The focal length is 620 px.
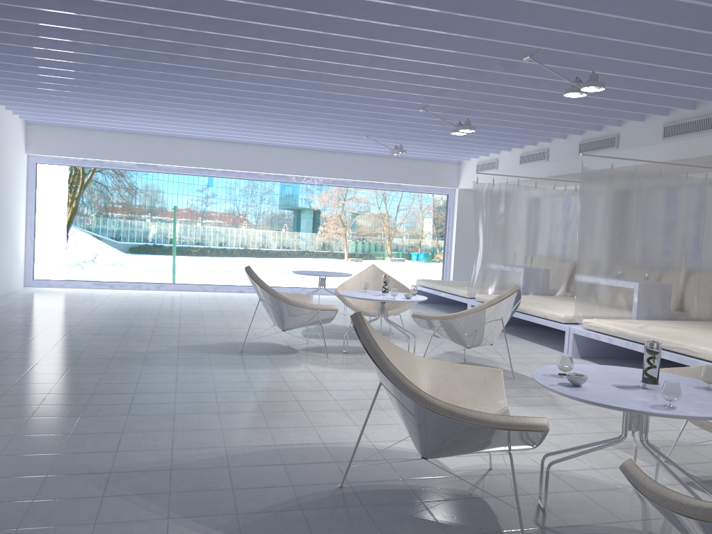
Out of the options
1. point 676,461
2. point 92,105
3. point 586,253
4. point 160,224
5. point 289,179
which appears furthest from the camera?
point 160,224

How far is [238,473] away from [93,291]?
24.3 ft

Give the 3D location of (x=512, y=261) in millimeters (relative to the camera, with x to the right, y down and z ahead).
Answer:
(2101, -70, 8300)

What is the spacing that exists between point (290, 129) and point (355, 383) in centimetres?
485

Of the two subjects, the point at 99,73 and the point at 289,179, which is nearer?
the point at 99,73

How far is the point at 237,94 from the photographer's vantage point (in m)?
6.48

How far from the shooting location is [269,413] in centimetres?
364

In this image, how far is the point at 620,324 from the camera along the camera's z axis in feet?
18.4

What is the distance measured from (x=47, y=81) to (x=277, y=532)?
5.75 m

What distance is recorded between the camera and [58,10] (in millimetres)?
4101

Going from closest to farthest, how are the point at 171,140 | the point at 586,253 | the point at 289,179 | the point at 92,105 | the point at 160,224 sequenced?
the point at 586,253, the point at 92,105, the point at 171,140, the point at 289,179, the point at 160,224

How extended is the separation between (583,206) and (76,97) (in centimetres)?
564

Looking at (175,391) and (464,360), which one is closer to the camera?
(175,391)

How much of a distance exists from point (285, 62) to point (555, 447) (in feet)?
12.1

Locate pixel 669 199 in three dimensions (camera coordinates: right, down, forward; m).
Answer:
(3.17, -0.69, 6.23)

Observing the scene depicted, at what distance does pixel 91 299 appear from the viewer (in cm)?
838

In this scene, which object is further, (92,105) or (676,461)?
(92,105)

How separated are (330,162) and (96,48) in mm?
5529

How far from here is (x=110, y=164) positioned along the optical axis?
31.5 ft

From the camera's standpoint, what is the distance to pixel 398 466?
9.58 feet

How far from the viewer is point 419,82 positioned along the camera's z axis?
18.2 feet

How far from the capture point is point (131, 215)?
11.3m

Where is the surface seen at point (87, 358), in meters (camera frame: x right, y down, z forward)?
(-2.09, 0.71, 4.82)
